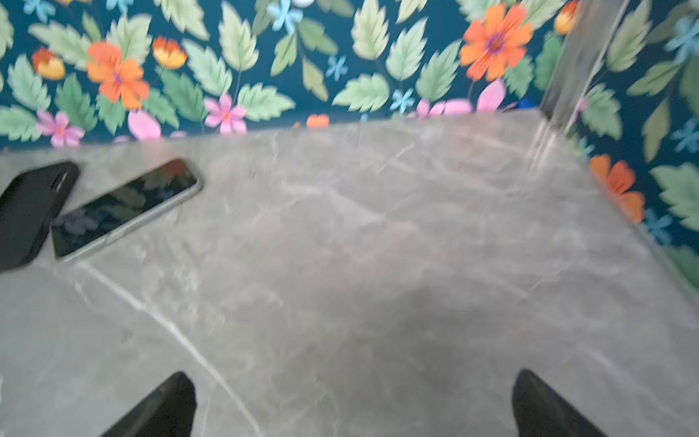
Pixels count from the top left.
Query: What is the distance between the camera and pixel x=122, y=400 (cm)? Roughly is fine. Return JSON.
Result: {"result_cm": 23}
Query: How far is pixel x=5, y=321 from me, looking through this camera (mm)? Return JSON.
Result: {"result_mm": 277}
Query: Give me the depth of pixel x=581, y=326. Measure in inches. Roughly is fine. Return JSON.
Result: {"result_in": 9}
